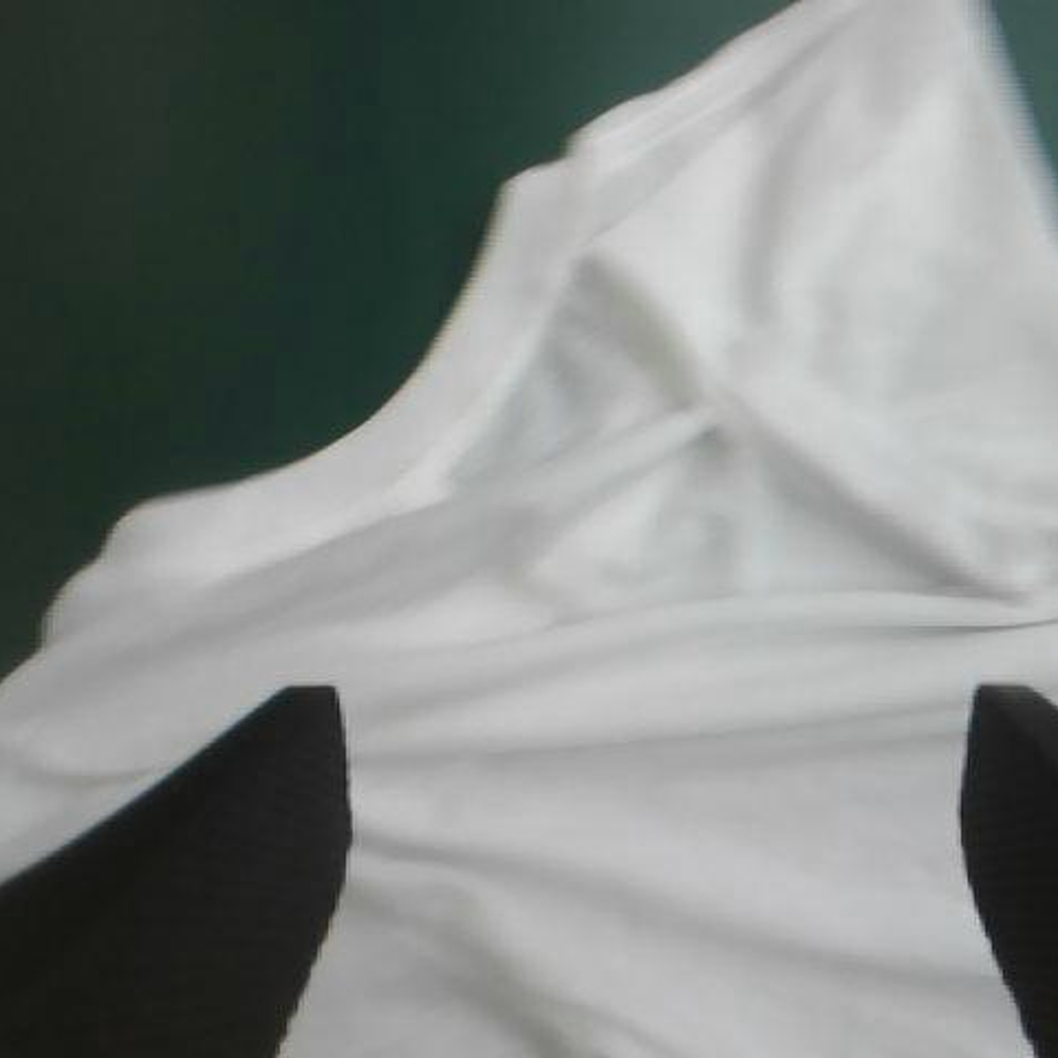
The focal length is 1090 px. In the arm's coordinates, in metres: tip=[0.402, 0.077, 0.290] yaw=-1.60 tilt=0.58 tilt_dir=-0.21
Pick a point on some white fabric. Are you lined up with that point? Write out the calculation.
White fabric: at (779, 446)
Where the gripper would land: (584, 724)
Error right in the picture ≈ 0.062 m
Error up in the picture ≈ 0.083 m
Picture right, in the arm's axes = (cos(yaw), sin(yaw)) = (cos(-1.60), sin(-1.60)) = (-0.029, -1.000)
Picture up, in the arm's axes = (-sin(yaw), cos(yaw)) = (1.000, -0.029)
Move = error right × picture right + error up × picture up = 0.062 × (-0.029, -1.000) + 0.083 × (1.000, -0.029) = (0.081, -0.064) m
New position = tip + move = (0.402, 0.077) + (0.081, -0.064) = (0.483, 0.013) m
Distance to move = √(0.081² + (-0.064)²) = 0.103 m
Lined up (within 0.02 m)? 0.103 ≥ 0.02, so no
